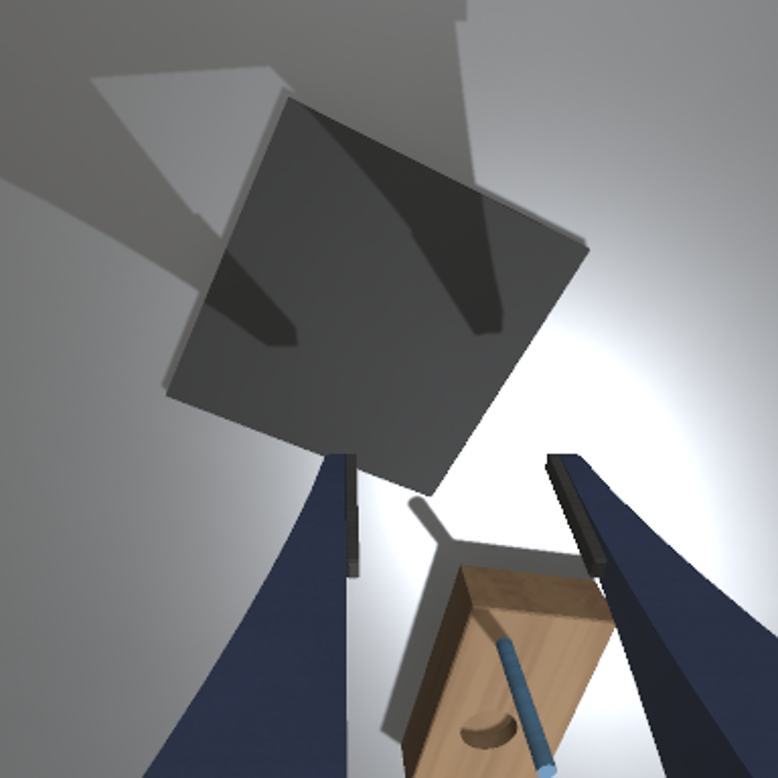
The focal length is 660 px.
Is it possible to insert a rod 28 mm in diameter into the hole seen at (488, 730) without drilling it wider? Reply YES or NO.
NO

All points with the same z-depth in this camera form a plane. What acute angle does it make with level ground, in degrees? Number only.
27

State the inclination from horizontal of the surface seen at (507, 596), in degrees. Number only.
90

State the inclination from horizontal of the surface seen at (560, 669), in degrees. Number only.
0

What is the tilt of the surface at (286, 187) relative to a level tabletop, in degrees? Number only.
0

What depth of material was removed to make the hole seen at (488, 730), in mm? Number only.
5

